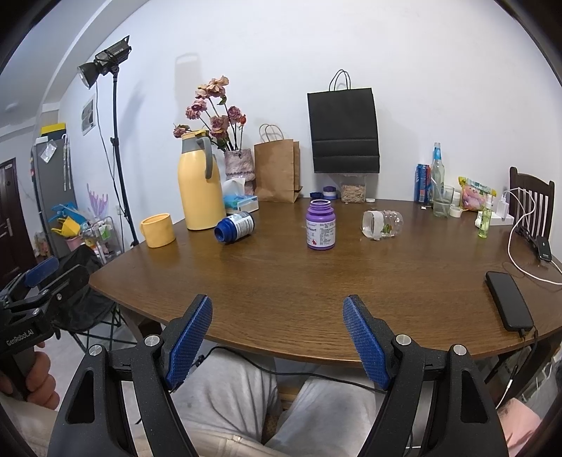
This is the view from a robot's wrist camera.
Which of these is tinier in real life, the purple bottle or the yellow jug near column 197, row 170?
The purple bottle.
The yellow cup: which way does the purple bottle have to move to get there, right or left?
Left.
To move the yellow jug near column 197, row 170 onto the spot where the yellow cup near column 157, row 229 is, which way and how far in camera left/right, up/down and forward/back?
Left 10.3 centimetres; down 17.4 centimetres; back 4.5 centimetres.
